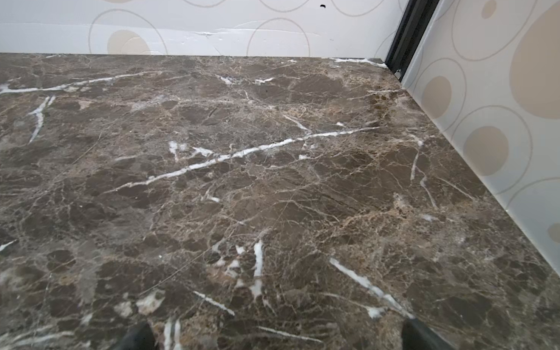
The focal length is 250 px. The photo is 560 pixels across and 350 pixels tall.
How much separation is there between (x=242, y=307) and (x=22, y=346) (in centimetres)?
12.2

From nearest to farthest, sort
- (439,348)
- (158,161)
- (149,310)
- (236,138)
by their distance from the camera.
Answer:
(439,348) < (149,310) < (158,161) < (236,138)

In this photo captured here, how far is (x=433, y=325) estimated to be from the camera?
164mm

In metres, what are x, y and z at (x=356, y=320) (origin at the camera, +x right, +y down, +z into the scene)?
(0.050, 0.089, 0.162)

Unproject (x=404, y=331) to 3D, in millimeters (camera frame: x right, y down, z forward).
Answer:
(47, 55, 93)

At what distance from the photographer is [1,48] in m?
0.349

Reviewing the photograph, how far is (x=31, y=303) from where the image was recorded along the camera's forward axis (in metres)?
0.148

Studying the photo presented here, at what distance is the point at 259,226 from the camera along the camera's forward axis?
7.84 inches

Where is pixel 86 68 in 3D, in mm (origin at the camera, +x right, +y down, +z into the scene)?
(-235, -119, 314)

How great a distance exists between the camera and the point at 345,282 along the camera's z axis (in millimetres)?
177

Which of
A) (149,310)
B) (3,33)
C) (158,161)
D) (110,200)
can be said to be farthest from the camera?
(3,33)

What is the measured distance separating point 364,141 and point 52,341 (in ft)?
0.951

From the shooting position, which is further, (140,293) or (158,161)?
(158,161)

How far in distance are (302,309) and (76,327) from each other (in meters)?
0.136

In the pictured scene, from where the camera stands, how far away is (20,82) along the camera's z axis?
0.927 feet

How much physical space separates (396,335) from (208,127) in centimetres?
23.4

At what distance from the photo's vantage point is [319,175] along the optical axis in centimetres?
24.2

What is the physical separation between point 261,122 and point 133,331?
22.7cm

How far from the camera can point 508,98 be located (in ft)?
0.964

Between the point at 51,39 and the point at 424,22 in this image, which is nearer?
the point at 51,39

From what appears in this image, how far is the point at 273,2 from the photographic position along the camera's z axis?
14.88 inches

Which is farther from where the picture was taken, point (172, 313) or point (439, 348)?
point (172, 313)

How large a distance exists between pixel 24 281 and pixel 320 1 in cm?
43.9
